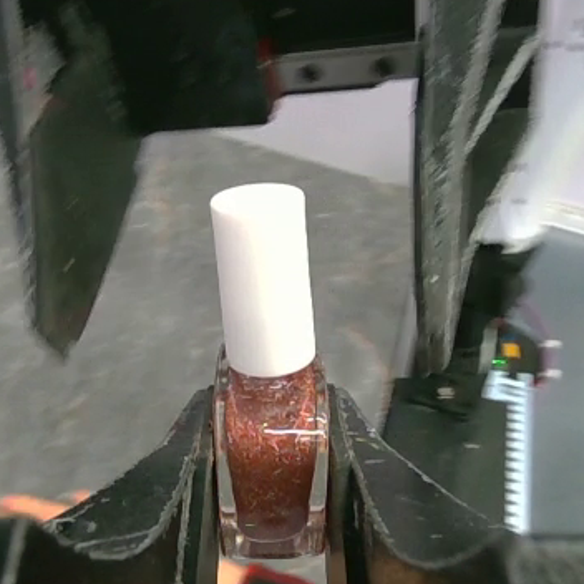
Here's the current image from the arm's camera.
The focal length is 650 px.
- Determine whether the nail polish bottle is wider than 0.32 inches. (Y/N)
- Y.
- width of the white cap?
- 0.6 inches.
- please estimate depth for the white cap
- 3.9 inches.
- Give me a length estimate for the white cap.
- 1.3 inches.
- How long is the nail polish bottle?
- 2.6 inches.
